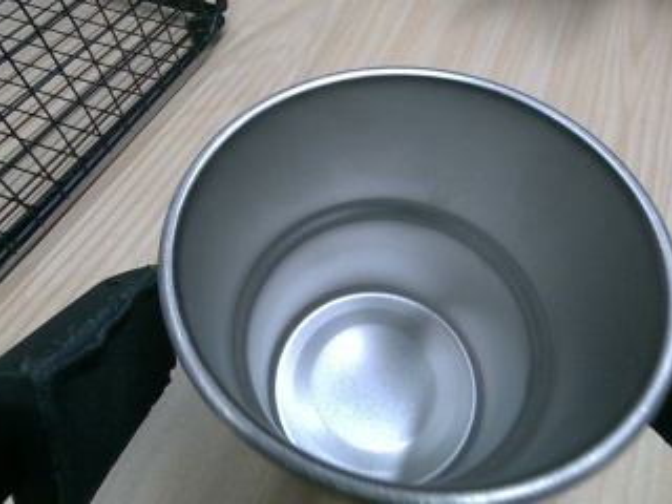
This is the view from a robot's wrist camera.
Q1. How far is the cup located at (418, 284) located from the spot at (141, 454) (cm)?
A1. My estimate is 9.3 cm.

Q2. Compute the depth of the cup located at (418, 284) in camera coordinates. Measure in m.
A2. I'd say 0.125 m.

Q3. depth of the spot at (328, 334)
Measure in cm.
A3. Looks like 12.0 cm.

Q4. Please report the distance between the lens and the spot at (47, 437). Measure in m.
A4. 0.056 m.

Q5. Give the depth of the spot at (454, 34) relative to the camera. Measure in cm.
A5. Estimated at 24.1 cm.

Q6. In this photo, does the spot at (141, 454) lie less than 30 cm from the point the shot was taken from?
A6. yes

